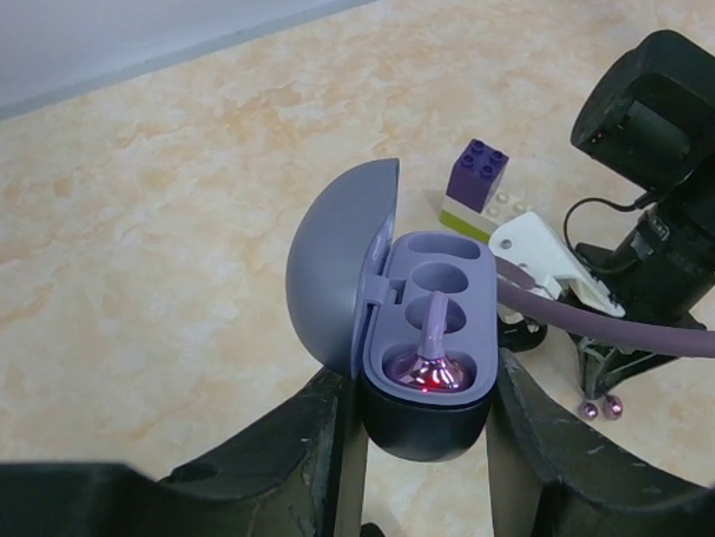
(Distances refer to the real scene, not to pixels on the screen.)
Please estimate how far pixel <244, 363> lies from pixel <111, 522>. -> 413mm or so.
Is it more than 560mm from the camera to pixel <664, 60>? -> No
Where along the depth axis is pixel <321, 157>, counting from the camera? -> 534mm from the camera.
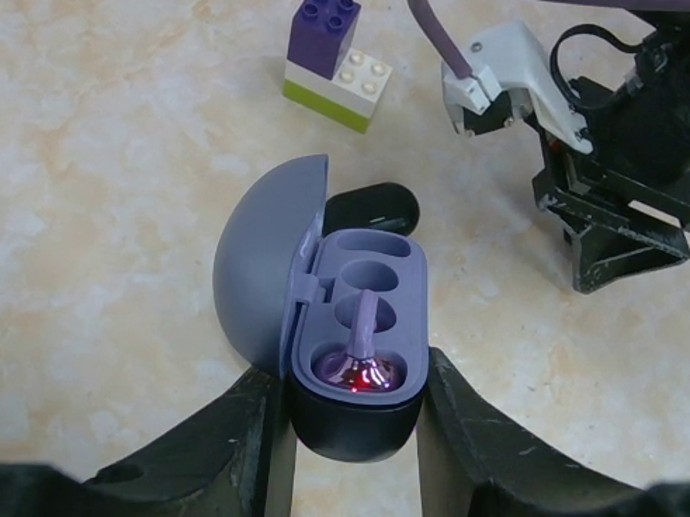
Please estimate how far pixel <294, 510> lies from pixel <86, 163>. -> 249mm or so.
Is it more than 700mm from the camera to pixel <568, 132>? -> No
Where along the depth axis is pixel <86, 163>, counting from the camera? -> 389mm from the camera.
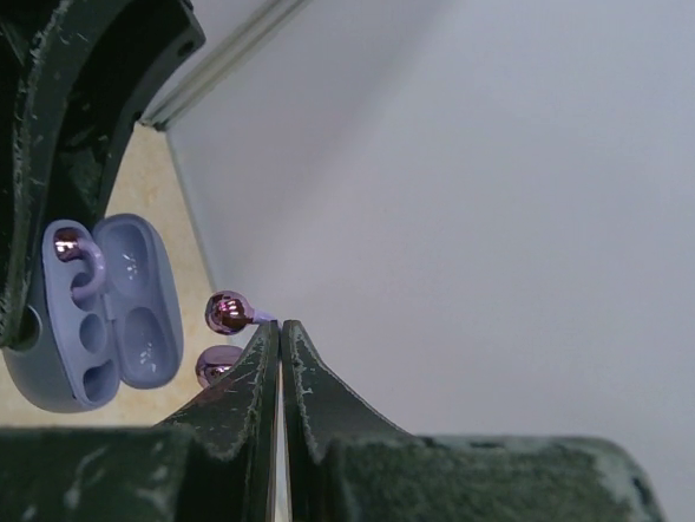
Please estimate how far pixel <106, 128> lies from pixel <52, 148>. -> 35mm or so.
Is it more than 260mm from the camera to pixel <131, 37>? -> No
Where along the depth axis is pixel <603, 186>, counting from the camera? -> 540mm from the camera.
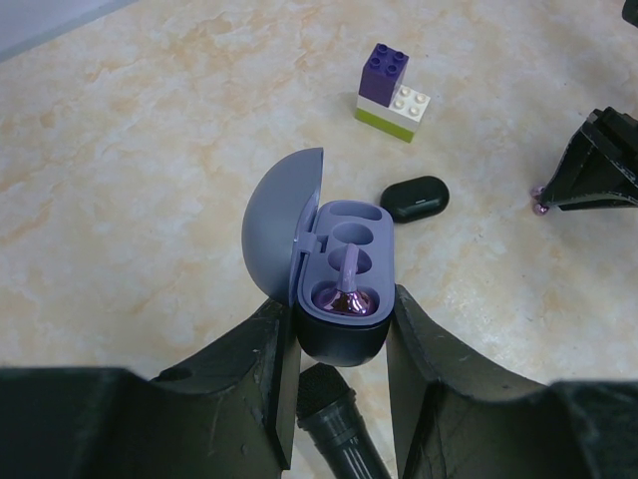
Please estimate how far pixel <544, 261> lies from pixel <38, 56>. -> 560mm or so.
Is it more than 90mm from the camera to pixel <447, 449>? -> No
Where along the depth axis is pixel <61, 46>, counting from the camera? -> 472mm from the camera.
